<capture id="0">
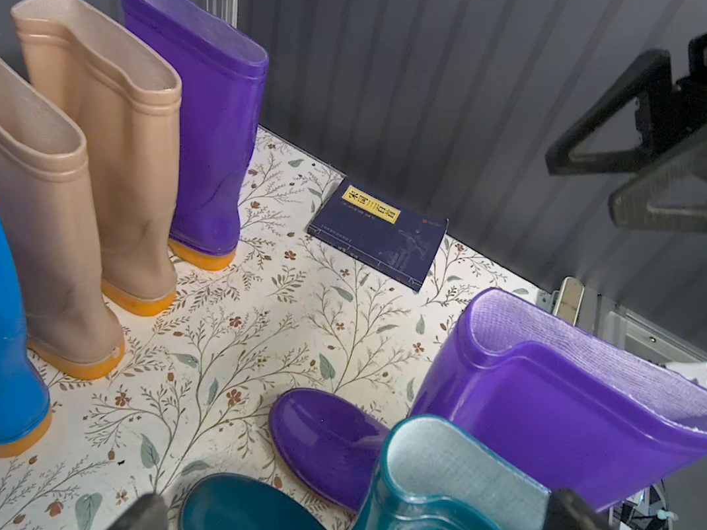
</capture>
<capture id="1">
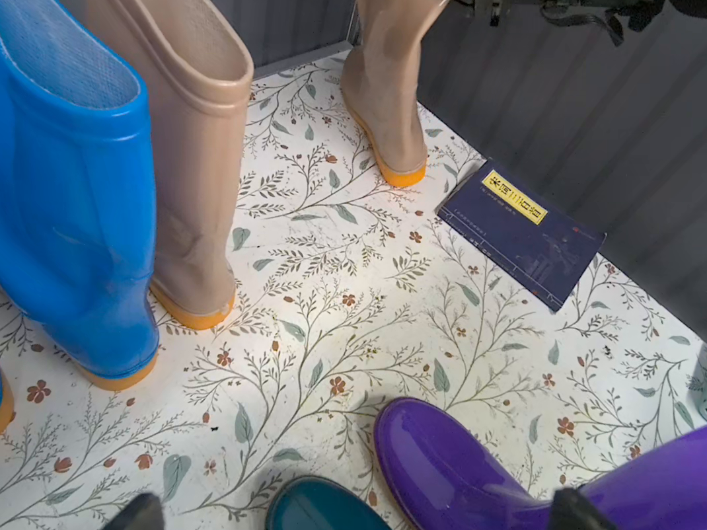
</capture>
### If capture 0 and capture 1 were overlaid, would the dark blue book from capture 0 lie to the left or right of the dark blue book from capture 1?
Left

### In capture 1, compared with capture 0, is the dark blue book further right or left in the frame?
Right

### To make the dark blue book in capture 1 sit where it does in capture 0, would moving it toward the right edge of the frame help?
No

